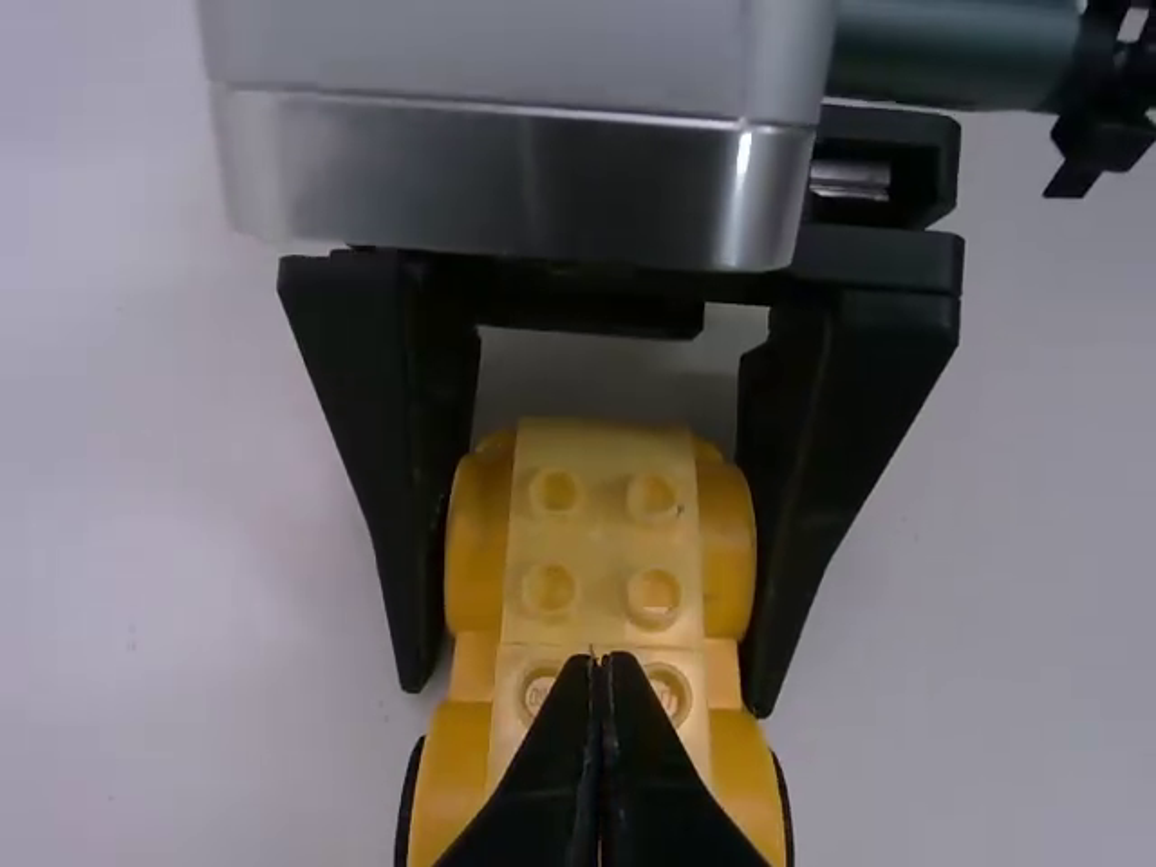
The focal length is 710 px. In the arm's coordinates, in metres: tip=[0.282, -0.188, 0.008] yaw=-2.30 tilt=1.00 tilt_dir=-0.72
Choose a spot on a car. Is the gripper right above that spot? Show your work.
Car: pixel (600, 544)
Spot straight below the gripper: (599, 746)
Gap right in the image ≈ 0.000 m
Gap up in the image ≈ 0.025 m
Image right, in the arm's axes = (cos(yaw), sin(yaw)) = (cos(-2.30), sin(-2.30)) = (-0.666, -0.746)
Image up, in the arm's axes = (-sin(yaw), cos(yaw)) = (0.746, -0.666)
Move = gap right · image right + gap up · image up = 0.000 · (-0.666, -0.746) + 0.025 · (0.746, -0.666) = (0.019, -0.017) m
Goal = tip + move = (0.282, -0.188) + (0.019, -0.017) = (0.301, -0.205) m
Length of the move = √(0.019² + (-0.017)²) = 0.025 m
Lined up (within 0.02 m)? 0.025 ≥ 0.02, so no
